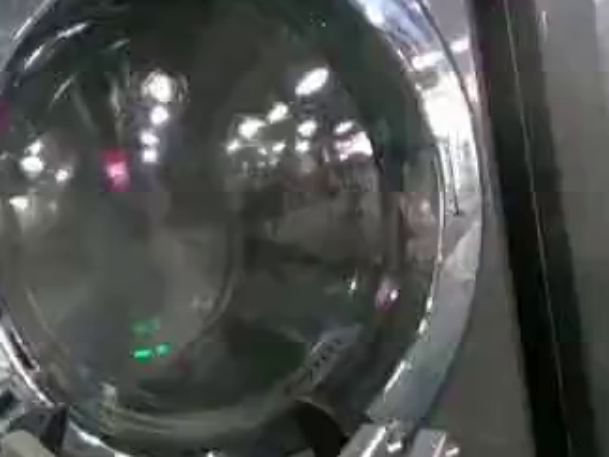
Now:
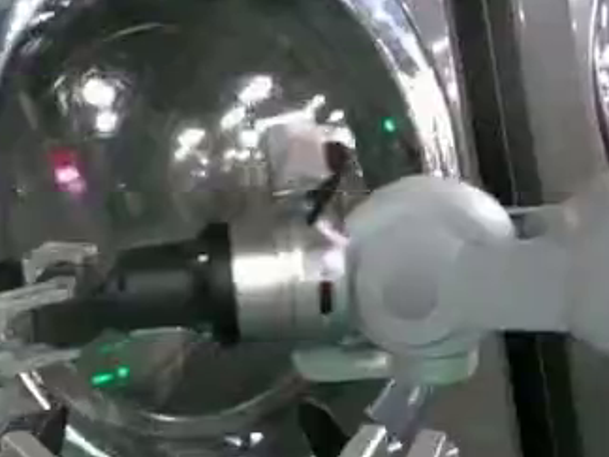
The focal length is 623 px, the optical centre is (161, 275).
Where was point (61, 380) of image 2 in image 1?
[67, 379]
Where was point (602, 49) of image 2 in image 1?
out of view
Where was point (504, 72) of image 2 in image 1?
[525, 72]
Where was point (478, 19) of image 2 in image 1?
[498, 18]
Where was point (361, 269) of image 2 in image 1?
moved
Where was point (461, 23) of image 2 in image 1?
[481, 21]
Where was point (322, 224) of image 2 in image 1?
moved
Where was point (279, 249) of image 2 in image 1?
moved
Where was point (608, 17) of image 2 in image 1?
out of view
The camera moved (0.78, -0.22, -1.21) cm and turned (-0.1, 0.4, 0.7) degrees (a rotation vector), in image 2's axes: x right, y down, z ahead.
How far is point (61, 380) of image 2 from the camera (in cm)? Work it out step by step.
In image 1: (67, 379)
Lens distortion: small
Corrected for the turn = (67, 379) rotated by (0.1, -0.4, -0.7) degrees = (64, 379)
Shift in x = 64 - 61 = 3 px, too small to triangulate
Depth by eye: about 51.4 cm
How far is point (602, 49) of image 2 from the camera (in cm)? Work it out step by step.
In image 1: out of view, so can't triangulate
Depth by eye: about 70.1 cm
